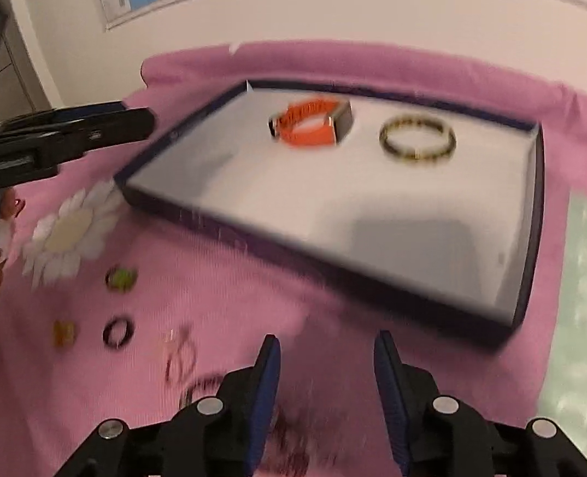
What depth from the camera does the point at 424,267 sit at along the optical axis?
6.72 inches

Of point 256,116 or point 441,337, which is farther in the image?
point 256,116

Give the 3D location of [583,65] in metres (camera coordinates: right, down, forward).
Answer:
(0.265, -0.173, 0.194)

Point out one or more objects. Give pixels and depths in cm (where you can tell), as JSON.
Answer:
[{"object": "tortoiseshell bangle", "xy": [418, 141]}, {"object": "shallow navy-rimmed tray", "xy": [532, 233], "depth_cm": 14.5}, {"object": "orange watch", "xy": [313, 127]}]

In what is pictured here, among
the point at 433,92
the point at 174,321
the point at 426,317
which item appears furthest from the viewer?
the point at 433,92

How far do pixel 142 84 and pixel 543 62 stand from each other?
76.8cm

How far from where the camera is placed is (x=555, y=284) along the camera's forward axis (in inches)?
5.64

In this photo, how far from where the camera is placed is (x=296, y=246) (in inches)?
6.21

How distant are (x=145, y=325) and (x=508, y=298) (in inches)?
7.97

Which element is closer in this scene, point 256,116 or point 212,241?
point 212,241

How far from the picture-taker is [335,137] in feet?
0.837

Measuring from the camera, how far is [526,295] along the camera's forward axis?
0.378 ft

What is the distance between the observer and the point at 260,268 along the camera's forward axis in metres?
0.193

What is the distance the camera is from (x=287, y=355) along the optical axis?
15.4 centimetres

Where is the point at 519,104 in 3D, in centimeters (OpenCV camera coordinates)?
(21.3, -13.5, 25.0)

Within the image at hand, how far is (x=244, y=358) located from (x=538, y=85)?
0.339 meters

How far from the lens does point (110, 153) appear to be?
0.359 m

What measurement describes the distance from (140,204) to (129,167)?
0.041 metres
